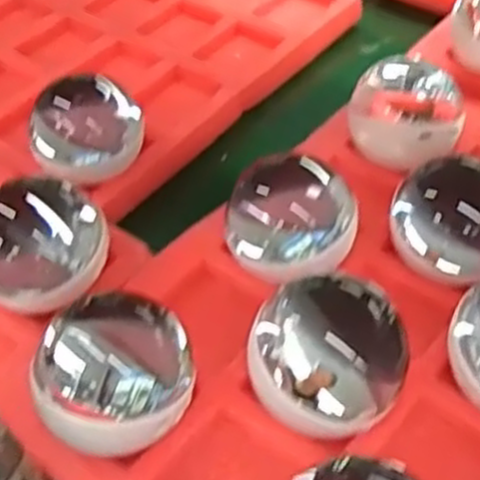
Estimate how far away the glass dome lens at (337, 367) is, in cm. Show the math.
Endpoints: (328, 273), (328, 441)
Real size ≈ 8.2 cm
Size in the image = 441 - 273 = 168 px
Focal length ≈ 790 px
Distance from the camera = focal length · real size / size in the image = 790 · 8.2 / 168 = 38.6 cm
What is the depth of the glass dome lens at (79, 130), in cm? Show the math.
Endpoints: (27, 129), (145, 129)
Real size ≈ 8.1 cm
Size in the image = 145 - 27 = 118 px
Distance from the camera = focal length · real size / size in the image = 790 · 8.1 / 118 = 54.2 cm
